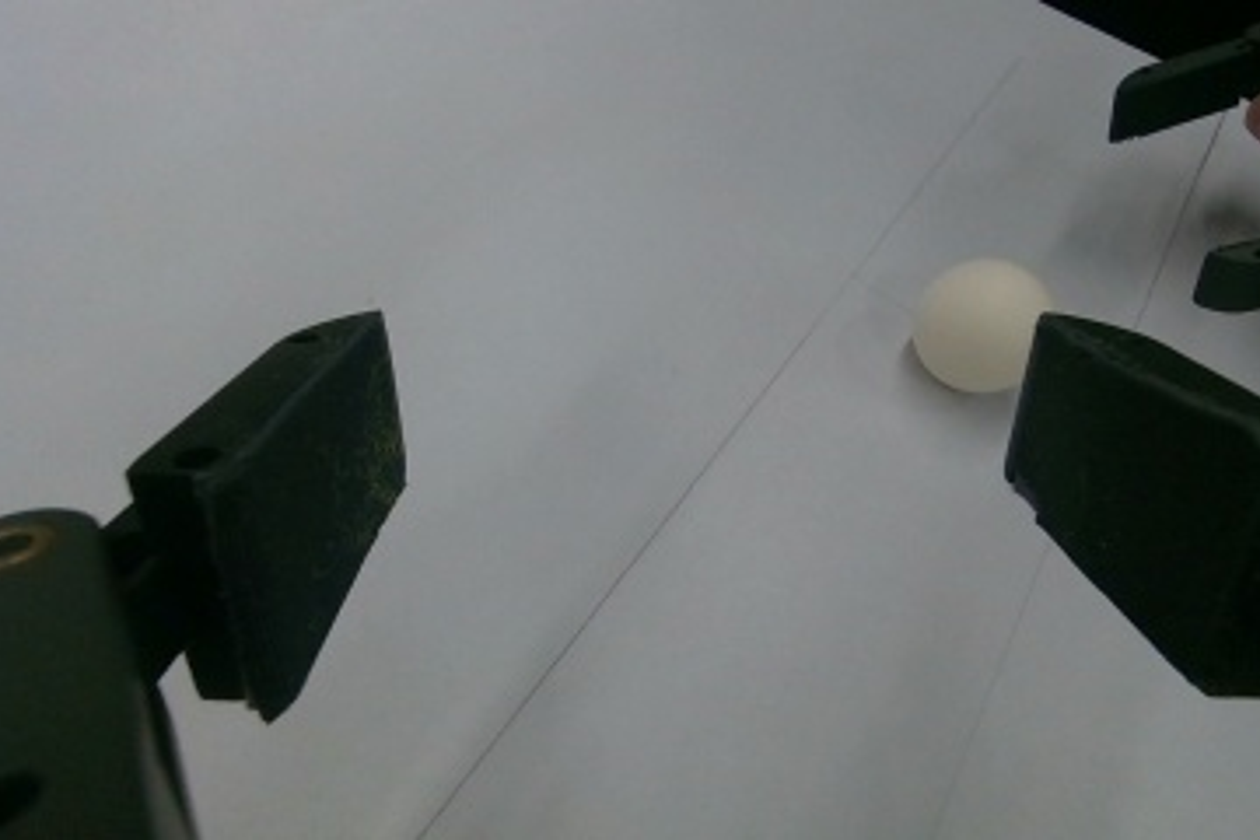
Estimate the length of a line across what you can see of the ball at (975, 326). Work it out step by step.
True span: about 3.9 cm
Edges: (951, 385), (1003, 259)
Span in the image = sqrt((1003 - 951)^2 + (385 - 259)^2) = 136 px
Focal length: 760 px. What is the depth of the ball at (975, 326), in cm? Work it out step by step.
Distance = focal length * true span / span in the image = 760 * 3.9 / 136 = 21.8 cm
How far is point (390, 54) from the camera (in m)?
0.277
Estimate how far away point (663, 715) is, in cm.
17.4
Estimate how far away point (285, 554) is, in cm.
7.4
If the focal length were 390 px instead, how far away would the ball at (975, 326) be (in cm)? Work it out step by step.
Distance = focal length * true span / span in the image = 390 * 3.9 / 136 = 11.2 cm
